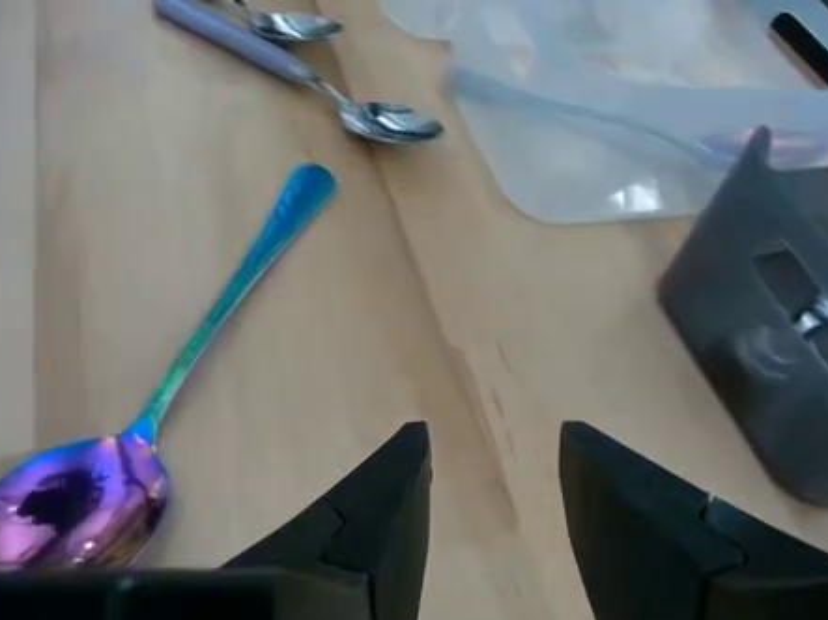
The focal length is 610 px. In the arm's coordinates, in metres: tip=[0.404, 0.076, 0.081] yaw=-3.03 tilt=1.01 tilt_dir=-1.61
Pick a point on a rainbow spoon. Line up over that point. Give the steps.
Rainbow spoon: at (49, 508)
Spot straight below the gripper: (407, 578)
Offset right in the image ≈ -0.098 m
Offset up in the image ≈ 0.006 m
Image right, in the arm's axes = (cos(yaw), sin(yaw)) = (cos(-3.03), sin(-3.03)) = (-0.994, -0.111)
Image up, in the arm's axes = (-sin(yaw), cos(yaw)) = (0.111, -0.994)
Move = offset right × image right + offset up × image up = -0.098 × (-0.994, -0.111) + 0.006 × (0.111, -0.994) = (0.098, 0.005) m
Target = tip + move = (0.404, 0.076) + (0.098, 0.005) = (0.502, 0.081) m
Length of the move = √(0.098² + 0.005²) = 0.098 m
Lined up before moving (within 0.02 m)? 0.098 ≥ 0.02, so no
